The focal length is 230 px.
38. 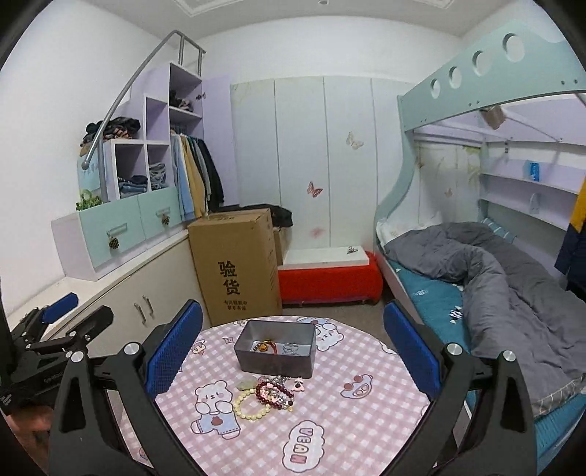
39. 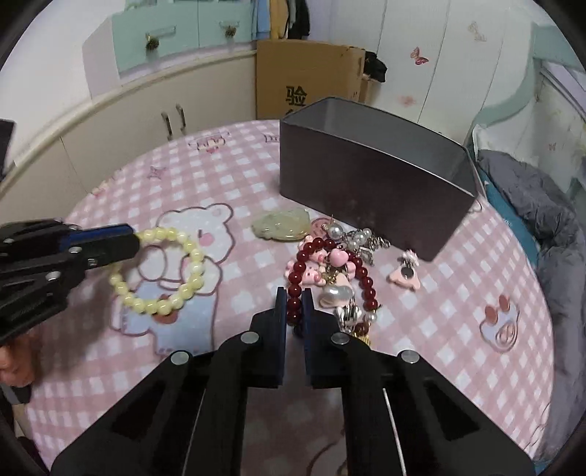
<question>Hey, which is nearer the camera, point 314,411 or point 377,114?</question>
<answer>point 314,411</answer>
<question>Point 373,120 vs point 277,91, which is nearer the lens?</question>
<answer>point 373,120</answer>
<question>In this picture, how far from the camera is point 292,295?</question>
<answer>5.0 inches</answer>
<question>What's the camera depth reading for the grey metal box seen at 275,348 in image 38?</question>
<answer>17.5 inches</answer>
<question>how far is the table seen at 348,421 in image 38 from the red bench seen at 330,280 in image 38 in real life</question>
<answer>53.1 inches</answer>
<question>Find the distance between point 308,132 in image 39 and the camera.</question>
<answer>5.3 inches</answer>
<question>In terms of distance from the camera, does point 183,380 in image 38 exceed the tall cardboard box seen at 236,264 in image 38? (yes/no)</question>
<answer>no</answer>
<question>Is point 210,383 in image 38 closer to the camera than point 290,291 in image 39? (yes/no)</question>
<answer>no</answer>
